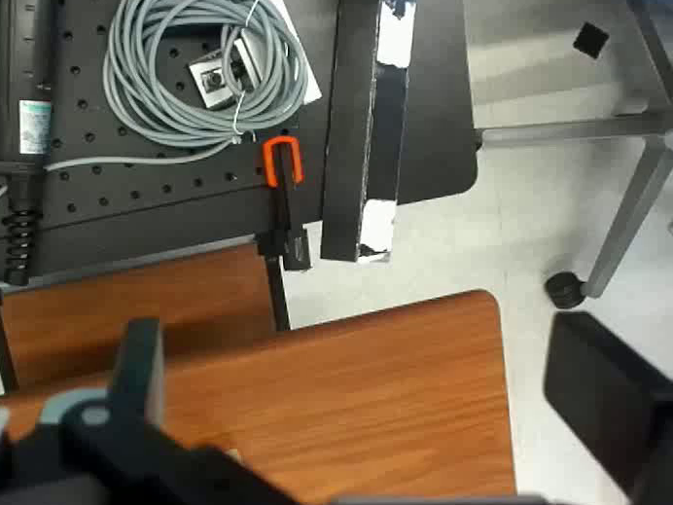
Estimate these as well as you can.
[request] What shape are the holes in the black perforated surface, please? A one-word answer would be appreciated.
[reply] Round
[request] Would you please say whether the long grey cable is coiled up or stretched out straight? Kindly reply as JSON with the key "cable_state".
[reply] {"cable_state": "coiled up"}
[request] Estimate the camera's range to the table near (374, 398). Round it.
[reply] It's roughly 0.62 m from the lens.
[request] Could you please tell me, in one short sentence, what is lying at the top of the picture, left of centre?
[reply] It is a bundle of grey cable.
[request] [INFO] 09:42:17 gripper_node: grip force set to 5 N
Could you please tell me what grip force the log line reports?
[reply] 5 N
[request] Along the camera's viewing axis, how much farther is point (630, 21) than point (374, 164)? Round it.
[reply] 0.88 m farther.
